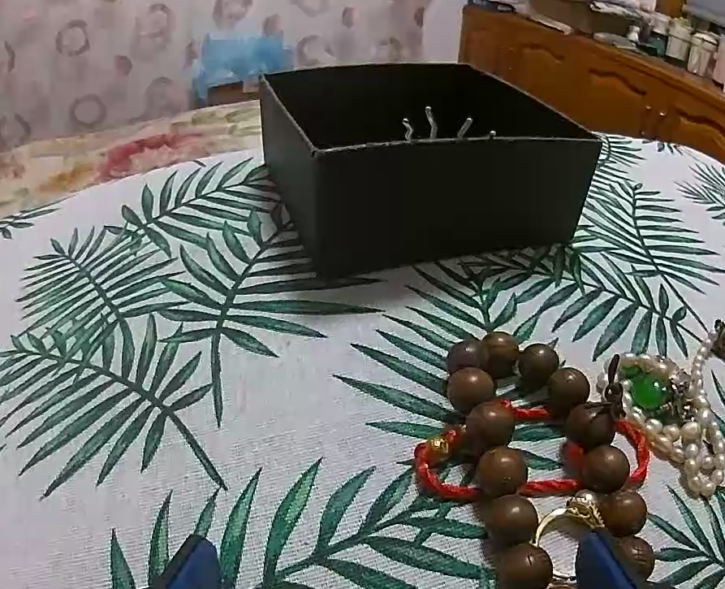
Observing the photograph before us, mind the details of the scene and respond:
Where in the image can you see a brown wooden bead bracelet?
(502, 473)

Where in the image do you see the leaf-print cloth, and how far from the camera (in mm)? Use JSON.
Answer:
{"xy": [140, 371], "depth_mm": 163}

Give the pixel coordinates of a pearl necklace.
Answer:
(709, 452)

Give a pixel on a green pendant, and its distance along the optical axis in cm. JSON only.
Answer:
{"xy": [648, 391], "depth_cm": 14.7}

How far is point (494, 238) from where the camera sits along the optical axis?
0.703ft

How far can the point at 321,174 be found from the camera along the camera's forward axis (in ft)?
0.551

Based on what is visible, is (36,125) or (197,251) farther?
(36,125)

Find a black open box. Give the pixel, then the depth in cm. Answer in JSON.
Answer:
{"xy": [433, 201], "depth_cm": 19.1}

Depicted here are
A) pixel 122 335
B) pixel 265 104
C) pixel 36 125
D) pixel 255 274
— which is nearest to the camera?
pixel 122 335

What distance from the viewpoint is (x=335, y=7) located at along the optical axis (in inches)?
72.62

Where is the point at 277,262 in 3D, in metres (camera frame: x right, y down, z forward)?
(-0.036, -0.014, 0.211)

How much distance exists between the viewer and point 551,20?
62.29 inches

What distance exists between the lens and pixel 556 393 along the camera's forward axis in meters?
0.145

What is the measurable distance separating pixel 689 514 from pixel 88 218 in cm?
30.8

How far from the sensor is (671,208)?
280 millimetres

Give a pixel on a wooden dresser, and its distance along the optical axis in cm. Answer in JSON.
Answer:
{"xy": [684, 95], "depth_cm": 114.7}

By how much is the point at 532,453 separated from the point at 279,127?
0.563 feet

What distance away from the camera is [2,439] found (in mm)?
139

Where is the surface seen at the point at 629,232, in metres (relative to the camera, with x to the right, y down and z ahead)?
(0.145, -0.040, 0.247)

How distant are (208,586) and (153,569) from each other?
24mm

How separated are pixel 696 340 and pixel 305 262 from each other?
0.173 m

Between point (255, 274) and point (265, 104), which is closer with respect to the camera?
point (255, 274)

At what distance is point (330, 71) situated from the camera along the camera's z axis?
0.866 feet
